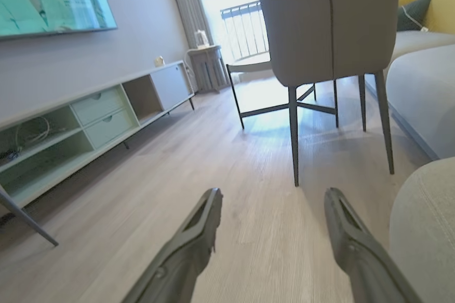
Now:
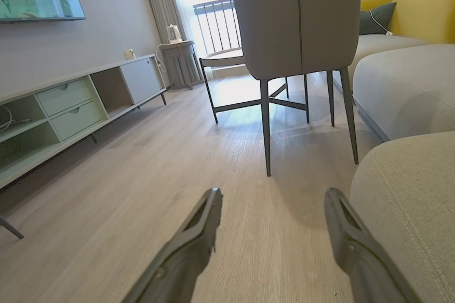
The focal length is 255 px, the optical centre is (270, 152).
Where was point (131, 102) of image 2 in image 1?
[161, 109]
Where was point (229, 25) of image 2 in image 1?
[255, 28]
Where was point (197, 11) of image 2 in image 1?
[224, 16]
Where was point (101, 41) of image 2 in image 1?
[132, 50]
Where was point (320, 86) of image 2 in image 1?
[350, 86]
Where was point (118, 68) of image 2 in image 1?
[148, 76]
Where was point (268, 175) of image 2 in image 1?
[296, 185]
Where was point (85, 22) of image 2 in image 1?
[118, 31]
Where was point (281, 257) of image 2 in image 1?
[311, 280]
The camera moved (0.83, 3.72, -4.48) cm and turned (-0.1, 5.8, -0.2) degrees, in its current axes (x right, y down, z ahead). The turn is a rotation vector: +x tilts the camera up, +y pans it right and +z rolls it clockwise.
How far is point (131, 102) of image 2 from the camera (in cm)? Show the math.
Same point in image 1: (161, 109)
Lens distortion: small
With the camera's turn undone = (161, 109) rotated by (0.1, -5.8, 0.2) degrees = (129, 106)
Shift in y = 106 - 102 = 4 px, too small to triangulate
Estimated depth ≈ 215.2 cm
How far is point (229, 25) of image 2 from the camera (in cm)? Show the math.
Same point in image 1: (255, 28)
Lens distortion: small
With the camera's turn undone = (255, 28) rotated by (0.1, -5.8, 0.2) degrees = (229, 26)
Shift in y = 26 - 25 = 1 px, too small to triangulate
Estimated depth ≈ 358.7 cm
